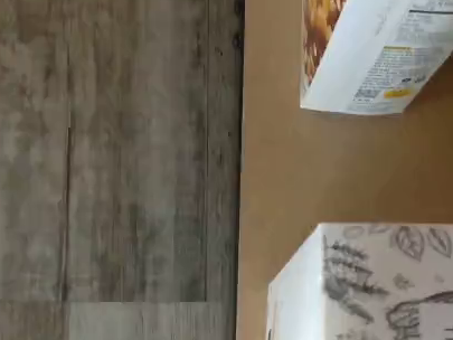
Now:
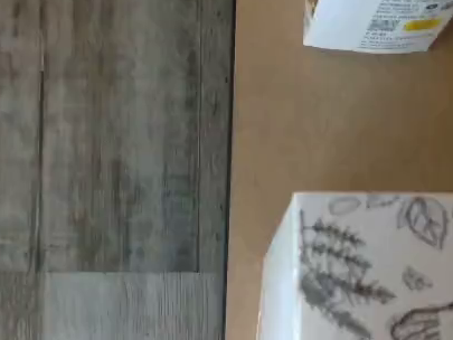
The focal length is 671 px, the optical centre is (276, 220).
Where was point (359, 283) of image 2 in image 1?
[365, 284]
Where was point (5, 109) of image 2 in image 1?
[36, 159]
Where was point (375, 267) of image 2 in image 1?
[375, 274]
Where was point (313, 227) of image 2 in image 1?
[332, 247]
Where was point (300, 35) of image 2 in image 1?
[297, 100]
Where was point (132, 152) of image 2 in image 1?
[148, 197]
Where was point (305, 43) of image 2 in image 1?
[302, 106]
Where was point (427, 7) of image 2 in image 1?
[403, 80]
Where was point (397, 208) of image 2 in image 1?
[389, 234]
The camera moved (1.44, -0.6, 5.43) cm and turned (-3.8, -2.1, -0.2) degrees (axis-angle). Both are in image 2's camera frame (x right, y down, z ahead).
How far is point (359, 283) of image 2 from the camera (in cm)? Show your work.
Match in image 1: (365, 284)
Lens distortion: small
Corrected for the turn = (365, 284) rotated by (3.8, 2.1, 0.2) degrees = (390, 240)
Disparity in y = 240 − 283 = -43 px
Pixels from centre = 240 − 220 = 20 px
Depth = (focal length × move down − pixels from centre × move ahead) / disparity = (671 × (-0.6) − 20 × 5.43) / (-43) = (-402.6 − 108.6) / (-43) = -511.2 / (-43) = 11.9 cm
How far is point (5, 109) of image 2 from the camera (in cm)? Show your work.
Match in image 1: (36, 159)
Lens distortion: small
Corrected for the turn = (36, 159) rotated by (3.8, 2.1, 0.2) degrees = (62, 114)
Disparity in x = 62 − 5 = 57 px
Pixels from centre = 62 − 276 = -214 px
Depth = (focal length × move right − pixels from centre × move ahead) / disparity = (671 × 1.44 − (-214) × 5.43) / 57 = (966.24 − (-1162.02)) / 57 = 2128.26 / 57 = 37.3 cm
